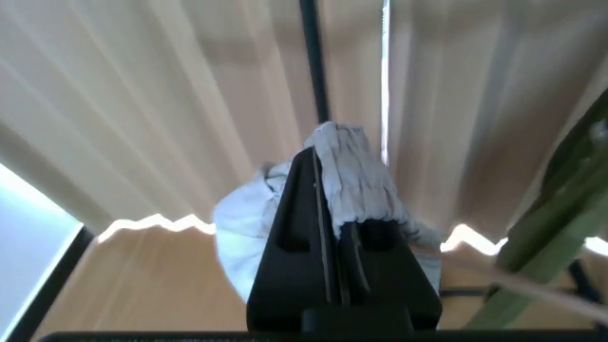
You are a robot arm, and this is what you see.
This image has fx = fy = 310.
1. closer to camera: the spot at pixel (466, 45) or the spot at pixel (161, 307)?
The spot at pixel (466, 45) is in front.
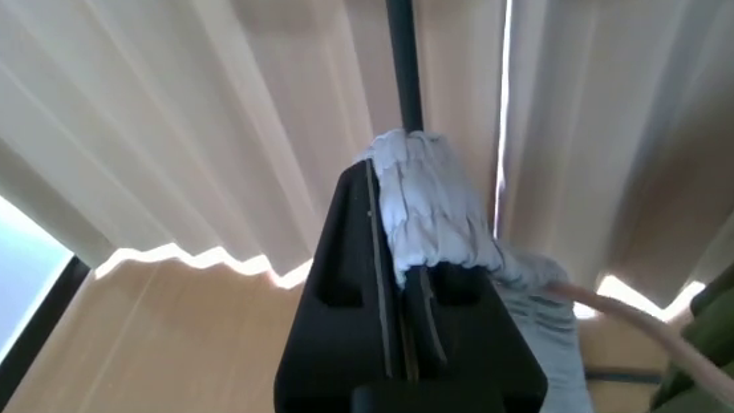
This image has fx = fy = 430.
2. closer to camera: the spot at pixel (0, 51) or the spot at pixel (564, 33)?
The spot at pixel (564, 33) is in front.
